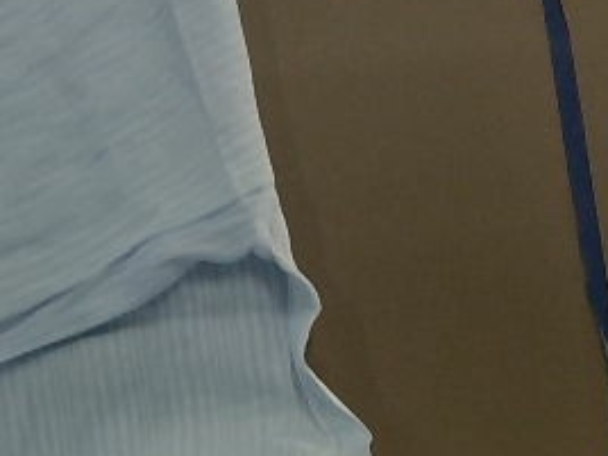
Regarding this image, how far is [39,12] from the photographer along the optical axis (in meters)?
0.456

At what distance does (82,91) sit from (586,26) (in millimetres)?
223

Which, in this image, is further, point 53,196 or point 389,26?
point 389,26

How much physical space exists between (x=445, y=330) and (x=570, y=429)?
0.066m

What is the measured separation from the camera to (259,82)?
46.2cm

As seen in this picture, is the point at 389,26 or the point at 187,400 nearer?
the point at 187,400

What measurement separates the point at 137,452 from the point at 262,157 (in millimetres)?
134

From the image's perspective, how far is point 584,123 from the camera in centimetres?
47.0

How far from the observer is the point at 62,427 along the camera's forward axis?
0.421 meters

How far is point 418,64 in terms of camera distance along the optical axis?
47.0 cm

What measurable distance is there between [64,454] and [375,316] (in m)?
0.142

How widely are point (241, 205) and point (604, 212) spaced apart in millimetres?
156

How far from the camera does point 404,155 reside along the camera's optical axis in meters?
0.461

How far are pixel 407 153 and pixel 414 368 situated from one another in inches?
3.67

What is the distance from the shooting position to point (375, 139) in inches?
18.16

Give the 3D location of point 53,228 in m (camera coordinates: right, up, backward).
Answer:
(-0.106, 0.000, -0.438)

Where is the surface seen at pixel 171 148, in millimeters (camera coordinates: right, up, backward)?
(-57, 34, -448)

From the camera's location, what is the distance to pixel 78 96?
450 millimetres

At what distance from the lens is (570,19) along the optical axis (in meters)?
0.480

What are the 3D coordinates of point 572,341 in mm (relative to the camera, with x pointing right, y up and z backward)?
(113, -48, -450)
